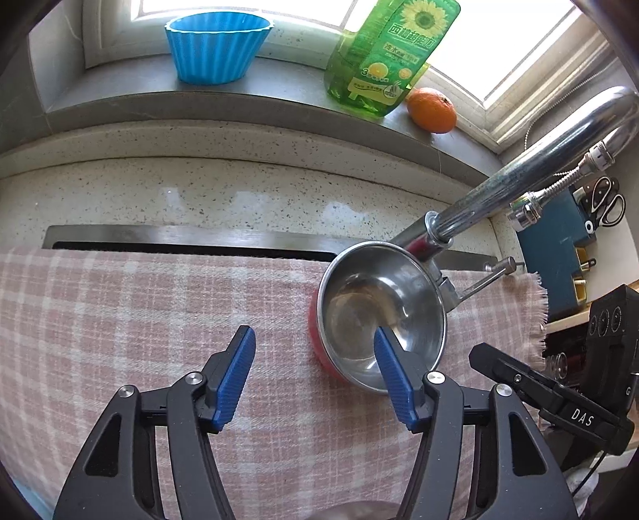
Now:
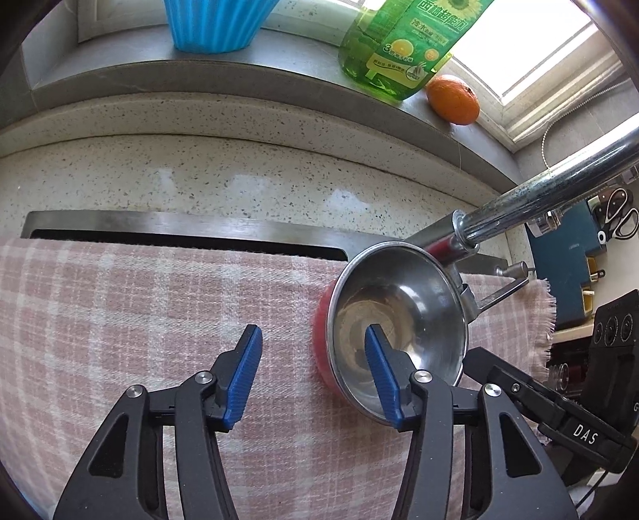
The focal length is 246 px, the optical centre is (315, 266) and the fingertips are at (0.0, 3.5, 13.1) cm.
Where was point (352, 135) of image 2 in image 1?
[340, 152]
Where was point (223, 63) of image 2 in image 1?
[223, 94]
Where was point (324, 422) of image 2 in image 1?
[322, 402]
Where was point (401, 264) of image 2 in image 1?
[381, 260]
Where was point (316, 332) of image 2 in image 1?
[311, 322]
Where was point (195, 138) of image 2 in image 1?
[201, 160]
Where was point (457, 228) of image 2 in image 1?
[429, 226]
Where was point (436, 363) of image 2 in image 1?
[420, 344]
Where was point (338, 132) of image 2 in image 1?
[326, 150]
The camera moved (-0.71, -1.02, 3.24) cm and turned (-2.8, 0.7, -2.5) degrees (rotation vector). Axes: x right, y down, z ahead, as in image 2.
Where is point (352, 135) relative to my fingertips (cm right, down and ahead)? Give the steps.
Same point in image 1: (340, 152)
Lens distortion: too large to triangulate
Depth: about 23.0 cm
Right of the camera: about 3.9 cm
Down from the camera: about -13.6 cm
From the fingertips = (right, down, depth) - fingertips = (3.9, -13.6, 23.0) - (0.0, 3.5, 13.1) = (3.9, -17.1, 9.9) cm
Between the fingers? no
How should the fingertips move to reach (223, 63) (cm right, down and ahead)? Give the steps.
Same point in image 1: (223, 94)
Lens distortion: too large to triangulate
Depth: about 14.6 cm
Right of the camera: about -7.8 cm
Down from the camera: about -17.3 cm
From the fingertips = (right, down, depth) - fingertips = (-7.8, -17.3, 14.6) - (0.0, 3.5, 13.1) = (-7.8, -20.8, 1.5) cm
Between the fingers? no
